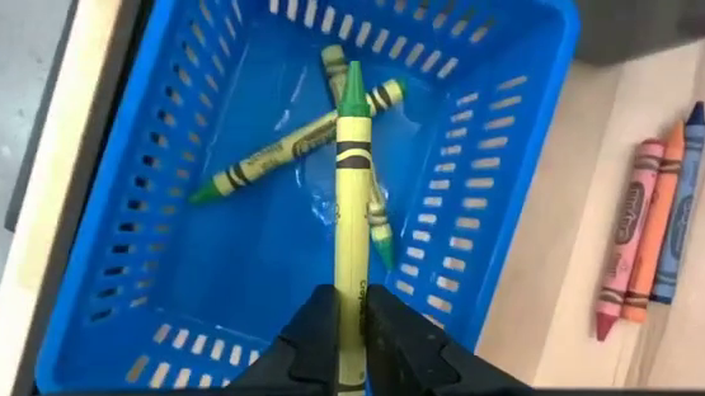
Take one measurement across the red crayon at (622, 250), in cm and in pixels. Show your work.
True size ≈ 9.2 cm
Endpoints: (599, 339), (653, 139)
Size in pixels = √((653 − 599)² + (339 − 139)²) = 207 px
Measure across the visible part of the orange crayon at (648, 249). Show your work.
True size ≈ 9.1 cm
Endpoints: (632, 320), (679, 122)
Size in pixels = √((679 − 632)² + (320 − 122)²) = 204 px
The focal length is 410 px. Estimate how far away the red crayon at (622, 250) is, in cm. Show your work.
Depth = focal length × true size / size in pixels = 410 × 9.2 / 207 = 18.2 cm
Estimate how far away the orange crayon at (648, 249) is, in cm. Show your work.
Depth = focal length × true size / size in pixels = 410 × 9.1 / 204 = 18.3 cm
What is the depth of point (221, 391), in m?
0.04
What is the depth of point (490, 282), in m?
0.12
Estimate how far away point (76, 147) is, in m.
0.15
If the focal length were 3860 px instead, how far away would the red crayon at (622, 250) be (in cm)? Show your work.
Depth = focal length × true size / size in pixels = 3860 × 9.2 / 207 = 171.6 cm
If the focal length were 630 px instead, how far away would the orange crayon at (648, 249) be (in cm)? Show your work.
Depth = focal length × true size / size in pixels = 630 × 9.1 / 204 = 28.1 cm
